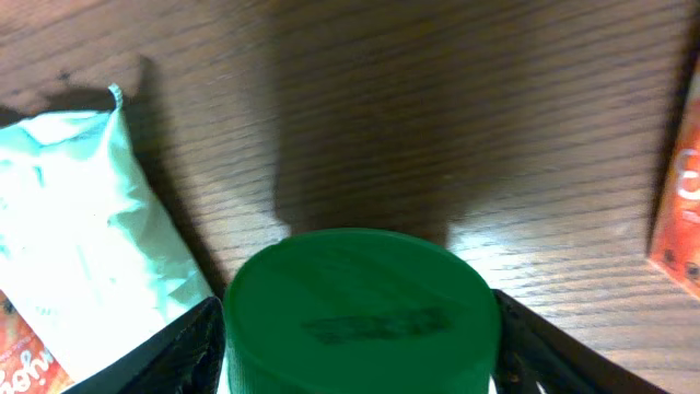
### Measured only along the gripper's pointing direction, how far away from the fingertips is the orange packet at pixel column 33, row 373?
2.2 cm

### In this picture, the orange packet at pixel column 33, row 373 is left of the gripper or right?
Left

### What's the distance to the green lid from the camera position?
8.0 cm

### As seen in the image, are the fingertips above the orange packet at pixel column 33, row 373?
Yes

